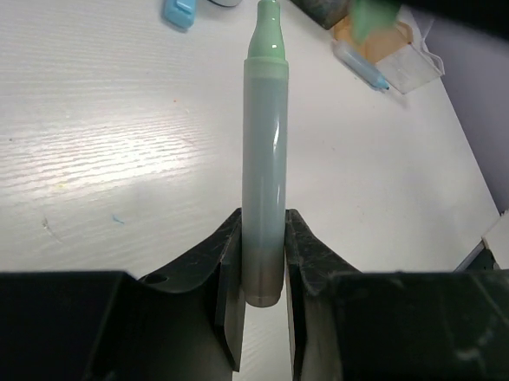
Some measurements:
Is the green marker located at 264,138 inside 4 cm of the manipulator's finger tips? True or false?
false
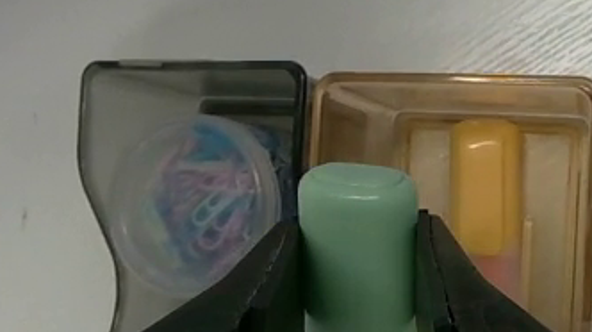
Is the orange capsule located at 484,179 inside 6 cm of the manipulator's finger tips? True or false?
false
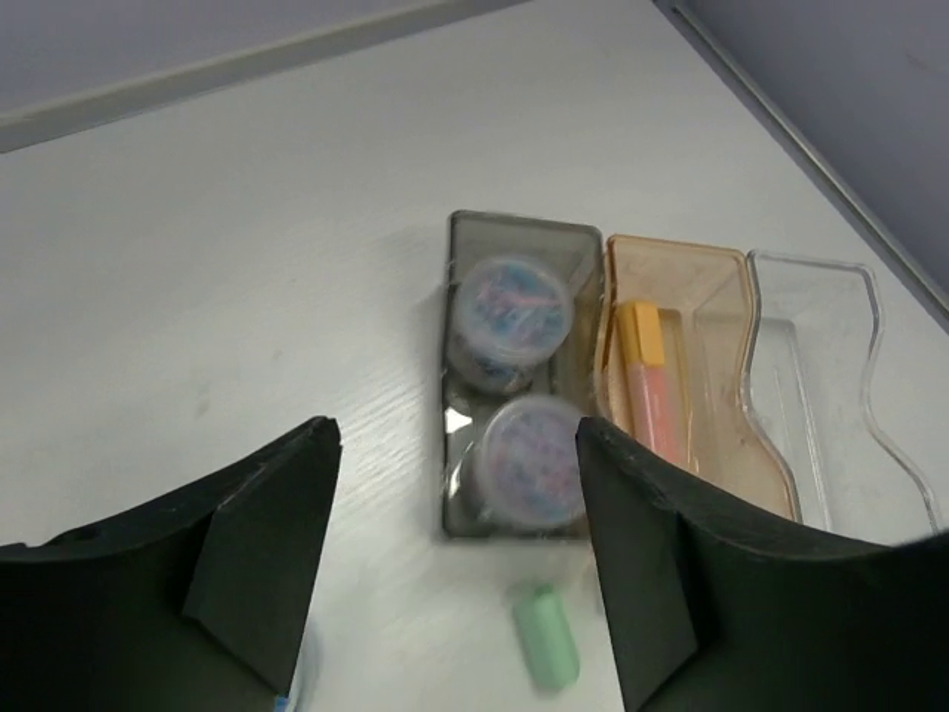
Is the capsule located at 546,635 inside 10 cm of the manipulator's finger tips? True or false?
false
